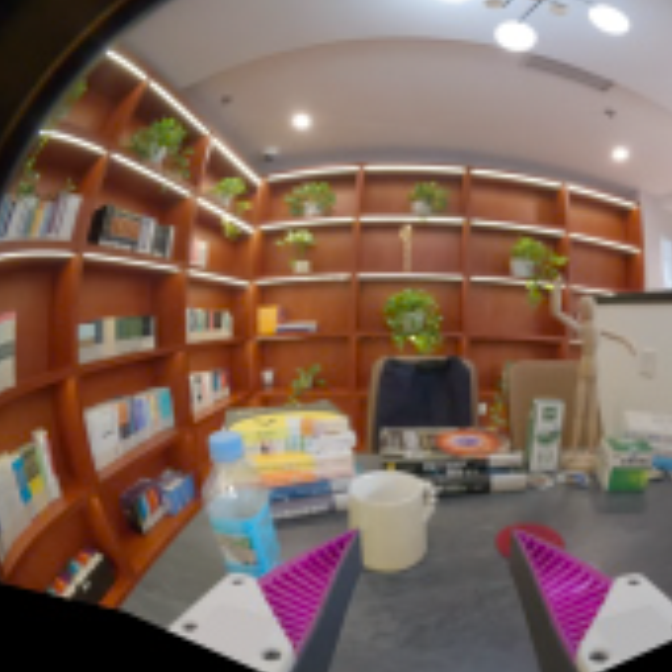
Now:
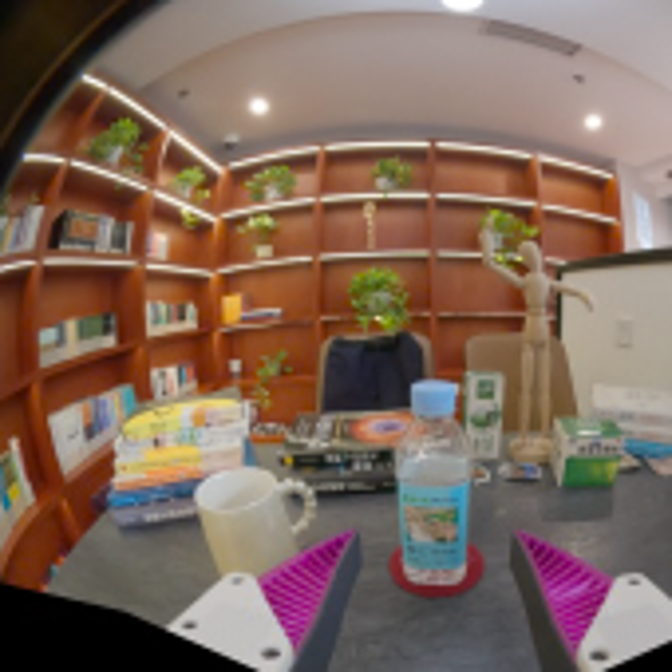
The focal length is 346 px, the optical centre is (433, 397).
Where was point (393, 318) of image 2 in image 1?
[427, 338]
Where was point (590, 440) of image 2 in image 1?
[629, 455]
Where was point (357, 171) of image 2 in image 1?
[394, 193]
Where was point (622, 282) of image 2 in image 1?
[648, 317]
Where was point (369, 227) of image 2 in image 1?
[405, 249]
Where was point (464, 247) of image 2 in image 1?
[495, 272]
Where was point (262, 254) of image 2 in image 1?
[300, 269]
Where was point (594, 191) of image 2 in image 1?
[619, 220]
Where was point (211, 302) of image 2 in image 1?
[247, 312]
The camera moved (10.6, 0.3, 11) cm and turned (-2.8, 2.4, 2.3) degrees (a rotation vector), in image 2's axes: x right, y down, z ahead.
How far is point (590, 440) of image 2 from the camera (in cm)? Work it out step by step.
Match in image 1: (629, 455)
Lens distortion: too large to triangulate
Estimated depth: about 40.3 cm
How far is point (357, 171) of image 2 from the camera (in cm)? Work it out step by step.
Match in image 1: (394, 193)
Lens distortion: too large to triangulate
Estimated depth: about 207.7 cm
